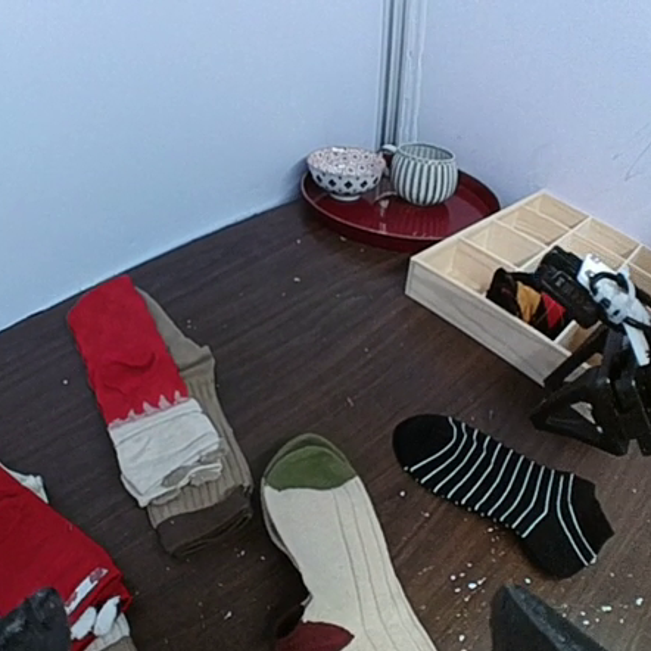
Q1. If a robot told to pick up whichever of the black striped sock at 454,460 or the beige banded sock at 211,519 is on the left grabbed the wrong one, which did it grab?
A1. the black striped sock

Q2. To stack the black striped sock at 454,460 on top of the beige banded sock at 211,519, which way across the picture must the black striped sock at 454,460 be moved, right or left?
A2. left

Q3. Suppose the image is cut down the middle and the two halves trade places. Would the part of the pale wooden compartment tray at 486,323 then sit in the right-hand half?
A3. no

